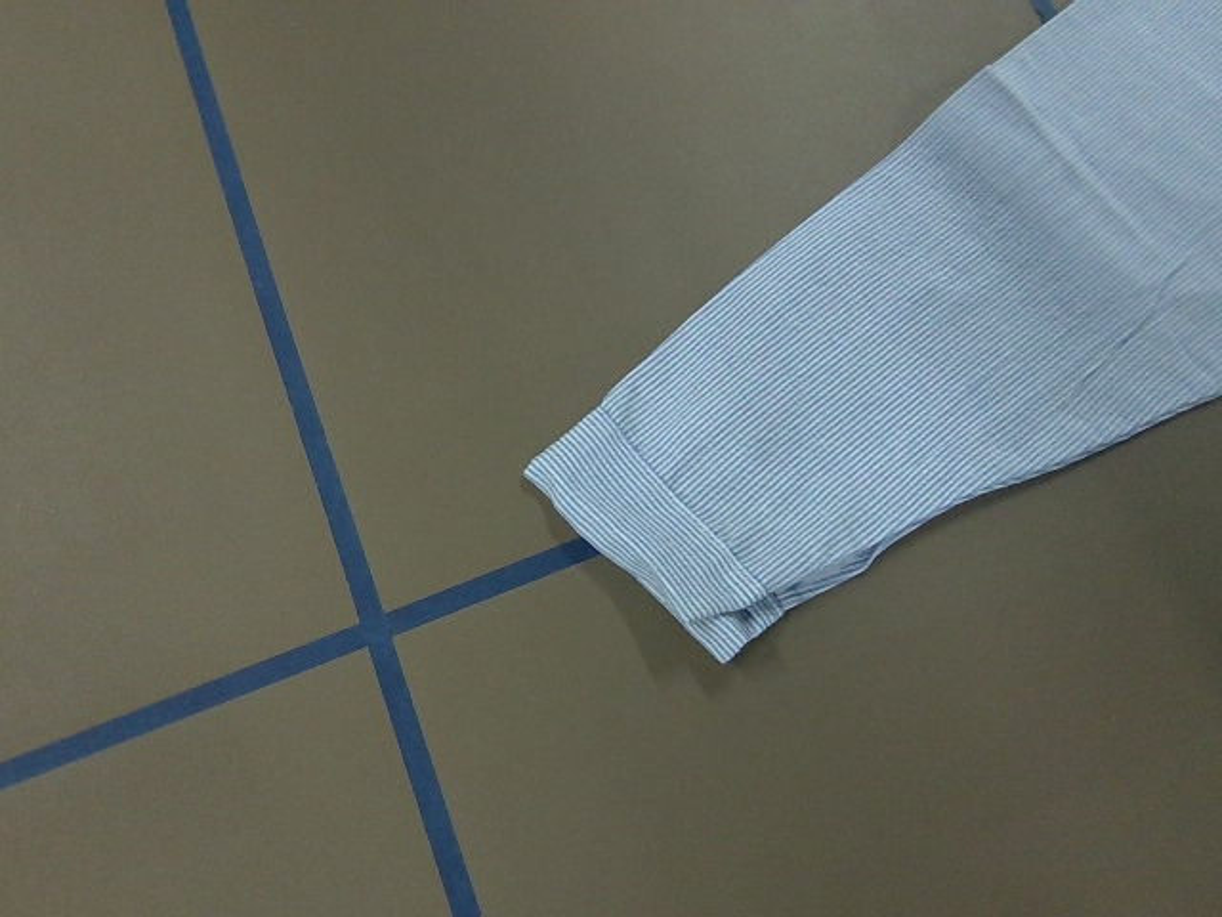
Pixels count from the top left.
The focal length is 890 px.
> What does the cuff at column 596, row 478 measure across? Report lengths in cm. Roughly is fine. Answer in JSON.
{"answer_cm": 3}
